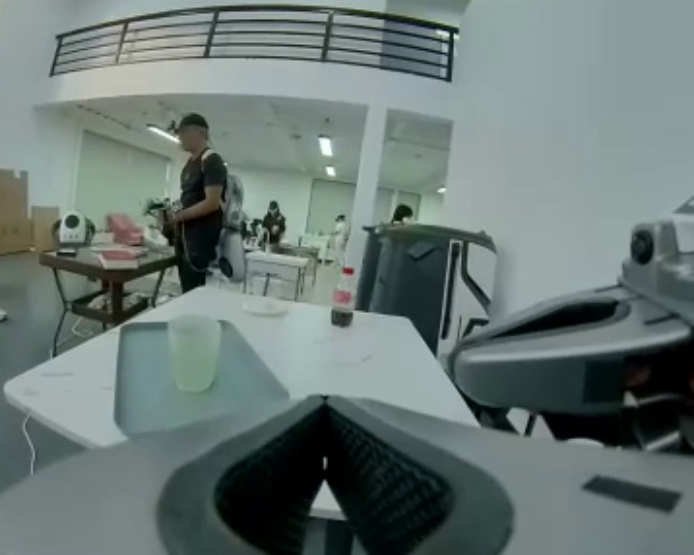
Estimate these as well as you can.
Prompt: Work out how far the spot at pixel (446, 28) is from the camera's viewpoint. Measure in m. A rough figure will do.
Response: 2.8 m

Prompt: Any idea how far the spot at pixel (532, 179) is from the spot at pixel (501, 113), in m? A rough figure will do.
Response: 0.8 m

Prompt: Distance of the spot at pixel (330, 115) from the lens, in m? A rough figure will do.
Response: 3.6 m

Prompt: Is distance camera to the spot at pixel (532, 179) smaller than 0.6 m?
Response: no

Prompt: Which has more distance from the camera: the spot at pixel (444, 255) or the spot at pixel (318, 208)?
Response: the spot at pixel (318, 208)

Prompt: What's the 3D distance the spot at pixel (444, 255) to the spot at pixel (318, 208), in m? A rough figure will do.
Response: 4.4 m

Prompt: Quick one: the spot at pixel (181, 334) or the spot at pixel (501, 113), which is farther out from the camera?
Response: the spot at pixel (501, 113)

